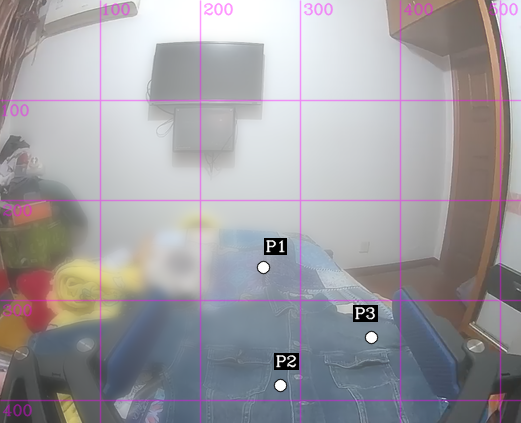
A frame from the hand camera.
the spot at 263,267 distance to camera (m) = 0.88
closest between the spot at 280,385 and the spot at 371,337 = spot at 280,385
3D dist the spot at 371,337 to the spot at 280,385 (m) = 0.25
